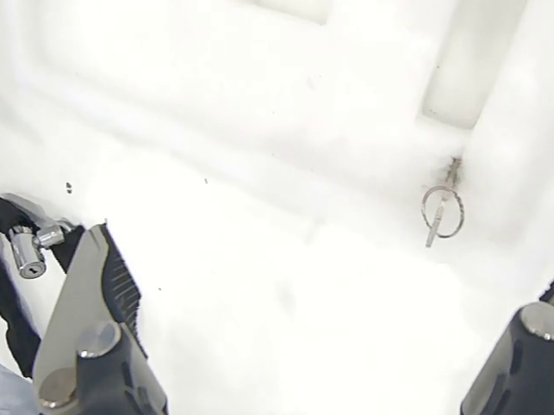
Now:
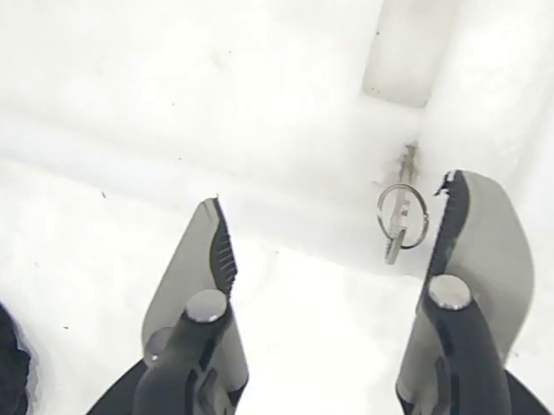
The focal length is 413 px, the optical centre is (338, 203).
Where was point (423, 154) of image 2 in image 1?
[466, 166]
